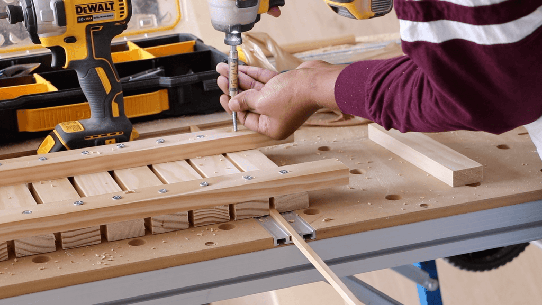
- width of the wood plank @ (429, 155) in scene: 3.7 centimetres
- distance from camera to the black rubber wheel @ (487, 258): 136.3 centimetres
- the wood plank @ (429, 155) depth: 106.9 centimetres
